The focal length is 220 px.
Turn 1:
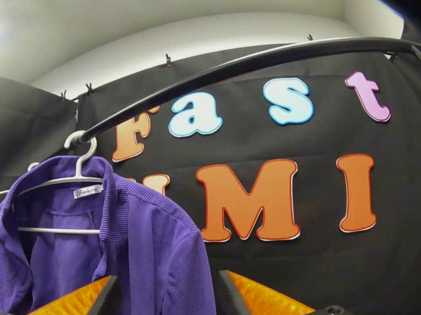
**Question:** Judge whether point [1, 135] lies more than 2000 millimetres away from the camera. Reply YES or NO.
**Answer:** NO

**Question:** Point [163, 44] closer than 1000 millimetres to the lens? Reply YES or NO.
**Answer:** NO

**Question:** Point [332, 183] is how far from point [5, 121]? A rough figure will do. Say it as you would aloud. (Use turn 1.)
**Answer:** one thousand five hundred thirty-six millimetres

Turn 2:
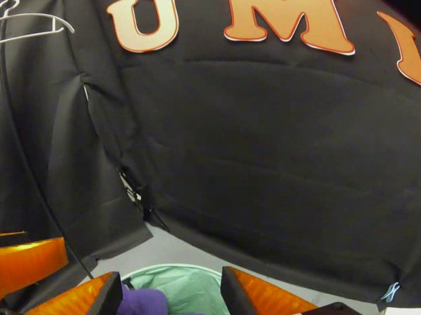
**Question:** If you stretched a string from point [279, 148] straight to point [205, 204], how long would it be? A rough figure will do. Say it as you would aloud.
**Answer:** three hundred sixty-eight millimetres

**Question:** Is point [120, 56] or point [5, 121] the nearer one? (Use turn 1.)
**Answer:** point [5, 121]

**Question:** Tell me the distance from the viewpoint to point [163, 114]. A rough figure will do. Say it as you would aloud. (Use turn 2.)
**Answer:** seven hundred twelve millimetres

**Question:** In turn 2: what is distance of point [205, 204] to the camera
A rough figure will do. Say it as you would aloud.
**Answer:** seven hundred eighty millimetres

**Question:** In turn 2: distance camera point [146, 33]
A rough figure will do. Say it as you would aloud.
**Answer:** five hundred eighty-three millimetres

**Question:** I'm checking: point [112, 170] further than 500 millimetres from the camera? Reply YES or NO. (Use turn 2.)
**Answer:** YES

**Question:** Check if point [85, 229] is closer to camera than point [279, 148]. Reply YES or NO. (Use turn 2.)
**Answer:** NO

